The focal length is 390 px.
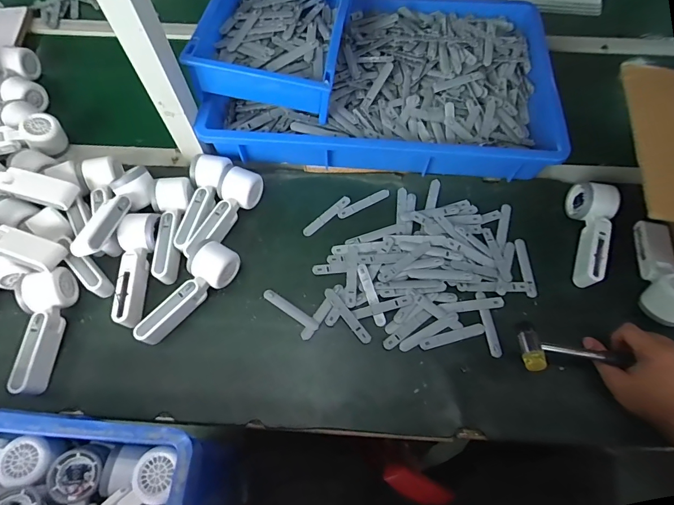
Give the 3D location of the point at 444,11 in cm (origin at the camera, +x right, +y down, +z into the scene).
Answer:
(21.0, -47.3, 77.1)

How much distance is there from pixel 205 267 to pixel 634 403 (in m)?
0.593

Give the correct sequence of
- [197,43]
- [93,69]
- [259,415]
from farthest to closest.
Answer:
[93,69] → [197,43] → [259,415]

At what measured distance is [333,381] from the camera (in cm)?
53.3

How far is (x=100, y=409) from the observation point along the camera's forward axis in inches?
20.54

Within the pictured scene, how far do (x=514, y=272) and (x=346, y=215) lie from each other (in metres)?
0.277

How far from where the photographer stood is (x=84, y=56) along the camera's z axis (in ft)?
2.646

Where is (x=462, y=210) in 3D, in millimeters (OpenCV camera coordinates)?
(208, -69, 651)

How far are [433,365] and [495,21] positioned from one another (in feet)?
2.173

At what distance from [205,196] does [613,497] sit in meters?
0.725

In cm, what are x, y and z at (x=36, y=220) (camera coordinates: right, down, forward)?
(-44.7, -4.7, 58.0)

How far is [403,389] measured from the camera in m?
0.527

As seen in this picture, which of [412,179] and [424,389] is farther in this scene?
[412,179]

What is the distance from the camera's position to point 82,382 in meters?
0.537

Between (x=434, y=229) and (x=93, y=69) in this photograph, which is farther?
(x=93, y=69)

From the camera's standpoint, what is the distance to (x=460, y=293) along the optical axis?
0.587 m

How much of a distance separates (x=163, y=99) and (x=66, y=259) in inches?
10.52

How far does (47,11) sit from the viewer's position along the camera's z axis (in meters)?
0.884

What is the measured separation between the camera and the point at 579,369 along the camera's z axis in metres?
0.528

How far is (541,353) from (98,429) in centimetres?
51.9

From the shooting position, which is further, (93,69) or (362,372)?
(93,69)

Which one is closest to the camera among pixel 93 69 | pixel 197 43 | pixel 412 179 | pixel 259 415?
pixel 259 415

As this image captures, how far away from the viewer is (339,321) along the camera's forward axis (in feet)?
1.840
